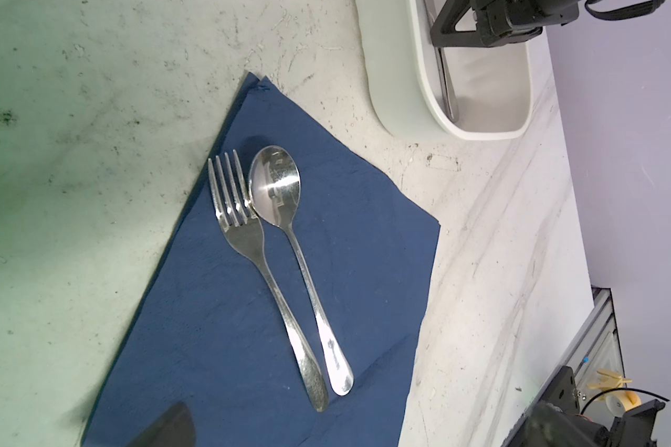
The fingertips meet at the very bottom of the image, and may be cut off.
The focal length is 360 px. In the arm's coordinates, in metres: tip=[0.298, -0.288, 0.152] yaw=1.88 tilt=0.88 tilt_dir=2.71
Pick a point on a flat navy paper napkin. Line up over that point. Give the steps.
Flat navy paper napkin: pixel (208, 338)
Going straight down, the gripper lands at: (210, 351)
Gap right in the picture ≈ -0.001 m
Gap up in the picture ≈ 0.007 m
Picture right, in the arm's axes = (cos(yaw), sin(yaw)) = (cos(1.88), sin(1.88)) = (-0.304, 0.953)
Picture up, in the arm's axes = (-sin(yaw), cos(yaw)) = (-0.953, -0.304)
Move = gap right × picture right + gap up × picture up = -0.001 × (-0.304, 0.953) + 0.007 × (-0.953, -0.304) = (-0.006, -0.003) m
Goal = tip + move = (0.298, -0.288) + (-0.006, -0.003) = (0.292, -0.291) m
Distance to move = √((-0.006)² + (-0.003)²) = 0.007 m
Lined up before moving (within 0.02 m)? 0.007 < 0.02, so yes
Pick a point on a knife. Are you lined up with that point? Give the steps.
Knife: pixel (448, 92)
Going straight down, the gripper lands at: (210, 351)
Gap right in the picture ≈ 0.215 m
Gap up in the picture ≈ 0.207 m
Picture right, in the arm's axes = (cos(yaw), sin(yaw)) = (cos(1.88), sin(1.88)) = (-0.304, 0.953)
Picture up, in the arm's axes = (-sin(yaw), cos(yaw)) = (-0.953, -0.304)
Move = gap right × picture right + gap up × picture up = 0.215 × (-0.304, 0.953) + 0.207 × (-0.953, -0.304) = (-0.263, 0.142) m
Goal = tip + move = (0.298, -0.288) + (-0.263, 0.142) = (0.035, -0.146) m
Distance to move = √((-0.263)² + 0.142²) = 0.299 m
Lined up (within 0.02 m)? 0.299 ≥ 0.02, so no
